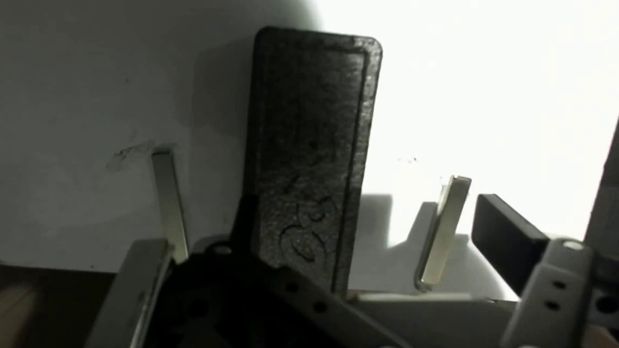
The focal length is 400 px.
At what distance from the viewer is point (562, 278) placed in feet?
0.32

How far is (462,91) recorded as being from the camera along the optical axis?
18.6 cm

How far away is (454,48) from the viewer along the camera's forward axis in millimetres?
182

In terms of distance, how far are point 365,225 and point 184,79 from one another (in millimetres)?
112

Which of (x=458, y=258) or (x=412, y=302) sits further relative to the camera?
(x=458, y=258)

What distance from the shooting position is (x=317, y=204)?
170mm

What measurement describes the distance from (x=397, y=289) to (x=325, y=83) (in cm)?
11.1

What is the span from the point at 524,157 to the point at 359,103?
0.09m

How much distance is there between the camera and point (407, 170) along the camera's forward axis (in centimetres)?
19.2

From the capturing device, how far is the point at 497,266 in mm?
145

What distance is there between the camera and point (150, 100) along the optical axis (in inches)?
7.33

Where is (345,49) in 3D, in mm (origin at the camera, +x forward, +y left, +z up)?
(160, -14, 51)

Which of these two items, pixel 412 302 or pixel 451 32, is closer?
pixel 412 302

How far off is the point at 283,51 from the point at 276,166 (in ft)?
0.15

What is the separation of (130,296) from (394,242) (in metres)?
0.14

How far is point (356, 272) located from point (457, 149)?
7.8 centimetres

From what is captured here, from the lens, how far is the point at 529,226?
5.21 inches

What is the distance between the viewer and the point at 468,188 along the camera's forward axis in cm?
18.9

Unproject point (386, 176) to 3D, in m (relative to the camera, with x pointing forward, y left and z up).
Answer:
(0.193, -0.037, -0.001)

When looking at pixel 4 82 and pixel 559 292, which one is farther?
pixel 4 82

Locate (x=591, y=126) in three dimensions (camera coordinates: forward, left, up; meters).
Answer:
(0.190, -0.132, 0.022)
